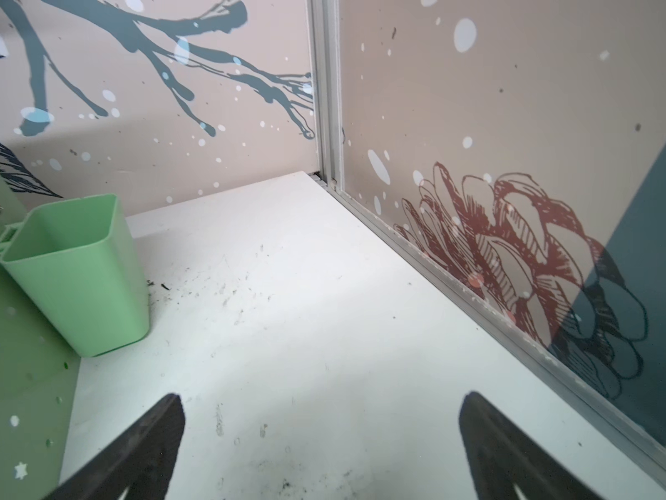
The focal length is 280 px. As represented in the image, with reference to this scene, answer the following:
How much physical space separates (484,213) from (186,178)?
1.452ft

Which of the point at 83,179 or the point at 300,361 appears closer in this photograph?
the point at 300,361

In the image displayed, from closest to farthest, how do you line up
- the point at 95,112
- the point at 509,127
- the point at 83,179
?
the point at 509,127 → the point at 95,112 → the point at 83,179

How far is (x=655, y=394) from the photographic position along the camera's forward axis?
0.211 m

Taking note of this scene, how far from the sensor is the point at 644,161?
0.572ft

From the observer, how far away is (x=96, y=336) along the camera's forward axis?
0.720ft

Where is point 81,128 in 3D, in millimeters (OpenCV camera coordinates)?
(-350, -158, 374)

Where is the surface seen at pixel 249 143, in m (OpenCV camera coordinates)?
(-0.146, -0.175, 0.482)

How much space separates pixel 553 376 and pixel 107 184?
0.601m

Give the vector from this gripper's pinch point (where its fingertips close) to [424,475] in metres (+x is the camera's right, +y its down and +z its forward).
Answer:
(0.059, 0.076, 0.076)

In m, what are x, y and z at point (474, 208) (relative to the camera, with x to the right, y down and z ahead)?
(0.146, -0.040, 0.296)

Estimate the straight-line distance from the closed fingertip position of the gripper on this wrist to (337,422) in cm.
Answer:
11.7

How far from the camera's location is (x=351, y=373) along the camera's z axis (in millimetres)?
222

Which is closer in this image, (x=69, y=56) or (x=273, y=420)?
(x=273, y=420)

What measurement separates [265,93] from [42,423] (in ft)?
1.483

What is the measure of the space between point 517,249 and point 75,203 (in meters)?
0.400

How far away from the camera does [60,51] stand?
33.2 centimetres

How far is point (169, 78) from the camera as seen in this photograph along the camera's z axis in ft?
1.283

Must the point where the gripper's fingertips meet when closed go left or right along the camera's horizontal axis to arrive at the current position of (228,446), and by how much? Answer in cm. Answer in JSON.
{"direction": "left", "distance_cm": 6.5}

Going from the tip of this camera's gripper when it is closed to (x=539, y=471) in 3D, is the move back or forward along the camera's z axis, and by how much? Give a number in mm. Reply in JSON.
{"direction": "back", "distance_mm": 29}

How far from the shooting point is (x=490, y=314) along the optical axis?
31.4 centimetres

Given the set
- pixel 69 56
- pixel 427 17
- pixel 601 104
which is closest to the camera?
pixel 601 104

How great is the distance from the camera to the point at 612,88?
17.5cm

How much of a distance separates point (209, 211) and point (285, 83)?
235mm

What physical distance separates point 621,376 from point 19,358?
1.386 feet

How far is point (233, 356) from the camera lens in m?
0.235

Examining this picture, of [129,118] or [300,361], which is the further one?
[129,118]
